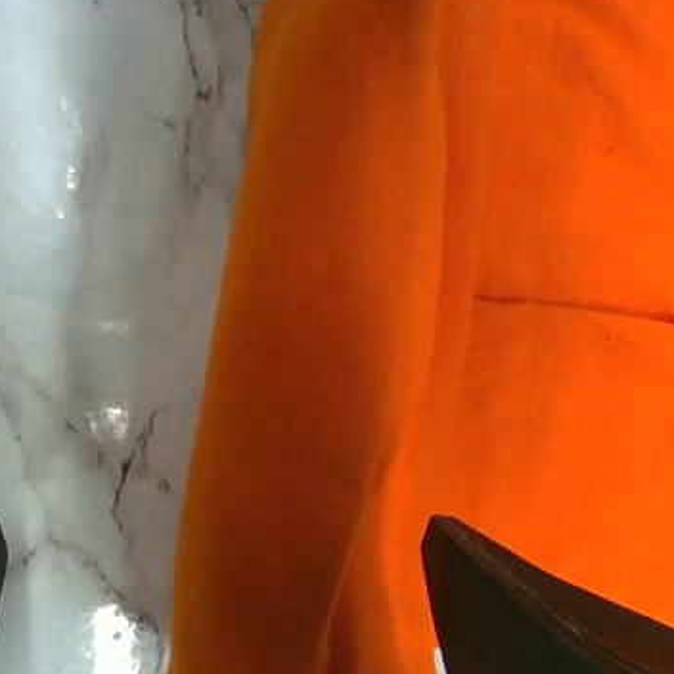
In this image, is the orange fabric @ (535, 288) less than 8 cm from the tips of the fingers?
No.
